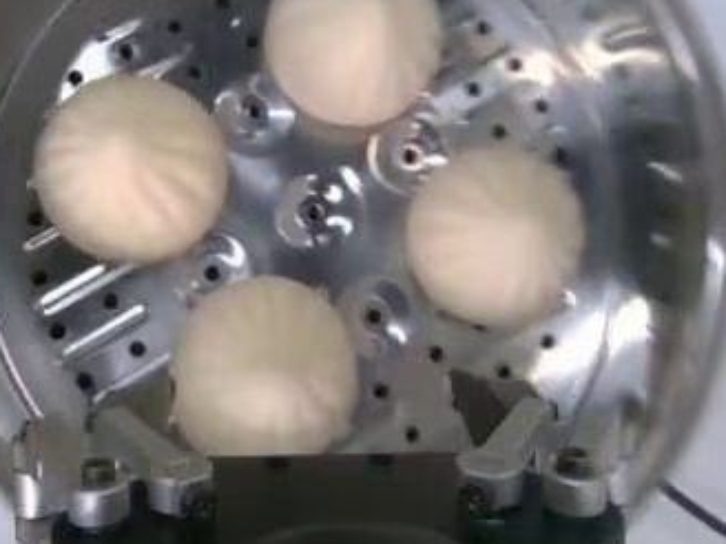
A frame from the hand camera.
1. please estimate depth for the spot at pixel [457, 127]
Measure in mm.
327
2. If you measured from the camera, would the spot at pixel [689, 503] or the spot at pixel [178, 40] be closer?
spot at pixel [178, 40]
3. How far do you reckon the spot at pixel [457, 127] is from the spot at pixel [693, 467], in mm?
315
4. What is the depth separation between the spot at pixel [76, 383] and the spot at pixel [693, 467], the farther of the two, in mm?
209
